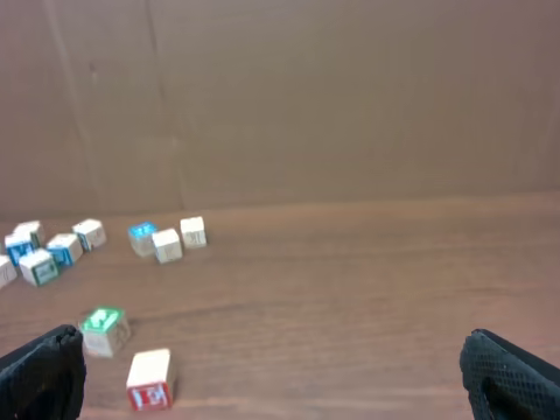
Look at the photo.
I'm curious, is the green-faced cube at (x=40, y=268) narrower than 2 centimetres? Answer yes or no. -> no
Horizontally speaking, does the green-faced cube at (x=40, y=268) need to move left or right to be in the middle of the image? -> right
